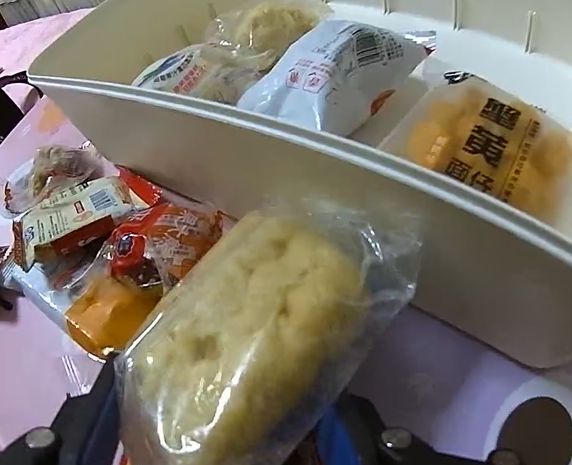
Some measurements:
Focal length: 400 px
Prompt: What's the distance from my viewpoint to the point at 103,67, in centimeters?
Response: 22.3

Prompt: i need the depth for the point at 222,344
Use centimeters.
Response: 9.1

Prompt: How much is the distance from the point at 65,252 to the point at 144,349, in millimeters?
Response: 107

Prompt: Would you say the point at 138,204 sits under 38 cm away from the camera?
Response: Yes

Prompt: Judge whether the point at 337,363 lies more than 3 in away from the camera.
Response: Yes

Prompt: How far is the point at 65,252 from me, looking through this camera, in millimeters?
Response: 173

